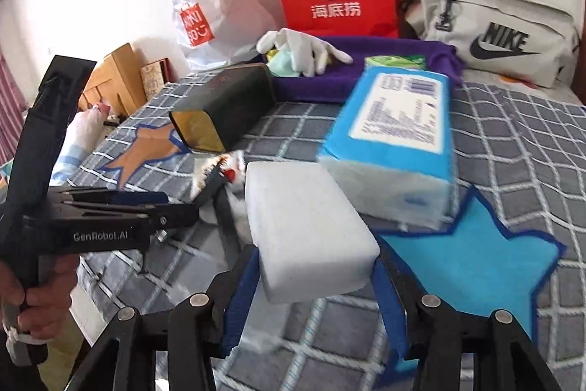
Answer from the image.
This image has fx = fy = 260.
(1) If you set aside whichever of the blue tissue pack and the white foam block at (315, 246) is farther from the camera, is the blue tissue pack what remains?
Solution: no
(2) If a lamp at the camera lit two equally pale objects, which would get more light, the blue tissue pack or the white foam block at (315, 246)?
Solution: the white foam block
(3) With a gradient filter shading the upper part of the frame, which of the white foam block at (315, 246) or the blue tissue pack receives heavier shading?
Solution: the blue tissue pack
